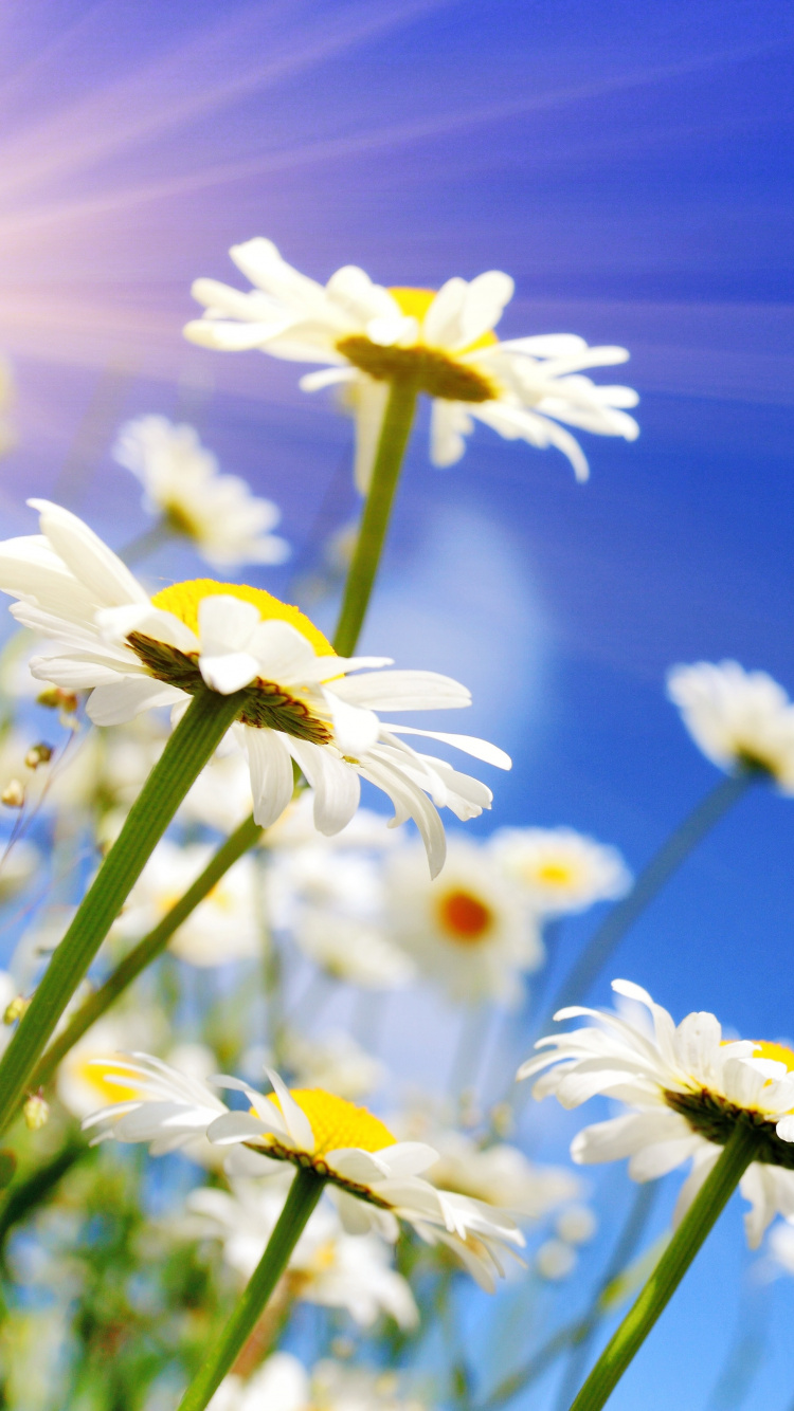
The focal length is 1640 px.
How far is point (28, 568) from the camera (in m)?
0.131
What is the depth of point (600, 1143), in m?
0.156
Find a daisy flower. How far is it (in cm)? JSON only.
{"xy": [418, 355], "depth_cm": 19.1}
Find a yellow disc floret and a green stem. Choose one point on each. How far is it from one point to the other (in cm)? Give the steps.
Yellow disc floret: at (241, 591), depth ≈ 14.1 cm
Green stem: at (376, 514), depth ≈ 17.7 cm
Offset in the image plane ≈ 1.5 cm
Depth offset = 17.7 − 14.1 = 3.6 cm
Straight-line distance = √(offset in the image plane² + depth offset²) = √(1.5² + 3.6²) = 3.9 cm
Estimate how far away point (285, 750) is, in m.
0.144
